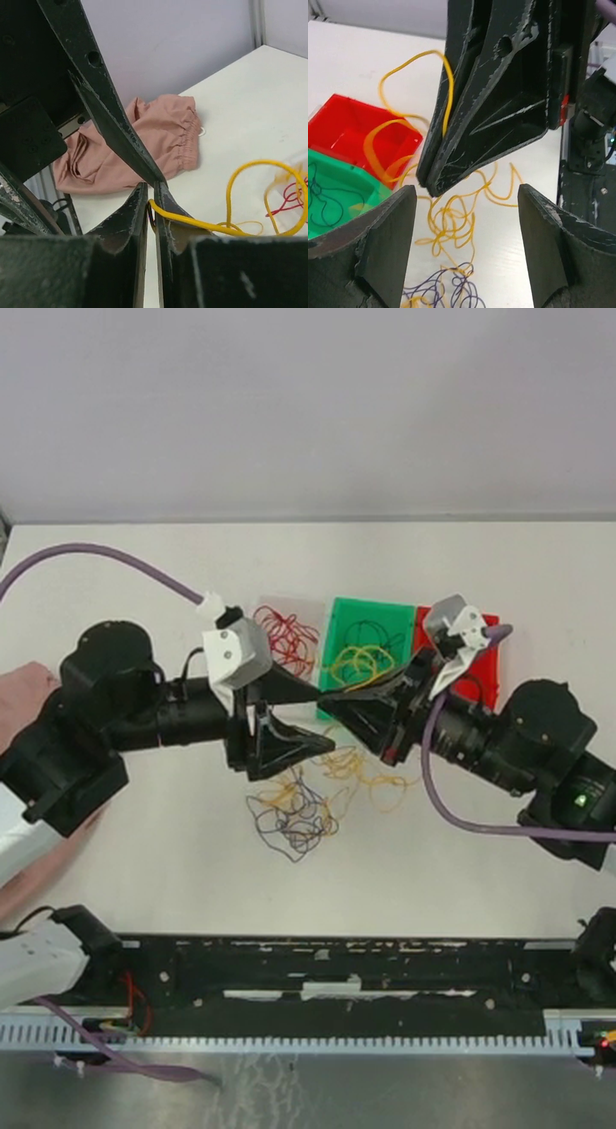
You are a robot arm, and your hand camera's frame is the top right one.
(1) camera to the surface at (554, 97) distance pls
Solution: approx. 15.0 cm
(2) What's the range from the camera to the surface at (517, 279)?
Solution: approx. 42.2 cm
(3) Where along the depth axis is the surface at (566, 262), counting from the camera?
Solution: approx. 7.3 cm
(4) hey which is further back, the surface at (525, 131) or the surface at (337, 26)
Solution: the surface at (337, 26)
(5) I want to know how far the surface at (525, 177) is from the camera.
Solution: approx. 51.3 cm
